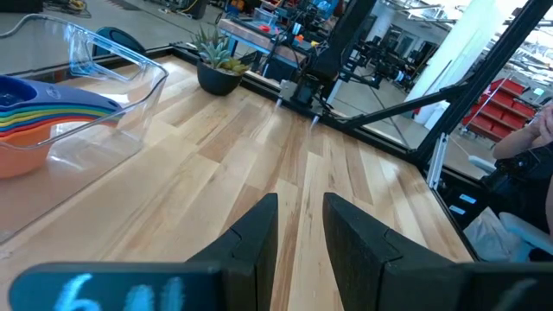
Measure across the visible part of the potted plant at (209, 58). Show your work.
Actual span ≈ 13.4 cm
Opposite edges: (194, 40), (234, 88)
Apparent span = sqrt((234 - 194)^2 + (88 - 40)^2) = 62 px
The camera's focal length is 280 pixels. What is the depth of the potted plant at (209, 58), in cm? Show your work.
Depth = focal length * actual span / apparent span = 280 * 13.4 / 62 = 60.5 cm
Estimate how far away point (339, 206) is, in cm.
9.2
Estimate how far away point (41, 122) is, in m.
0.250
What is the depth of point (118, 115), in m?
0.306
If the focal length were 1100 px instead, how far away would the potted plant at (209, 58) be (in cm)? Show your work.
Depth = focal length * actual span / apparent span = 1100 * 13.4 / 62 = 237.7 cm
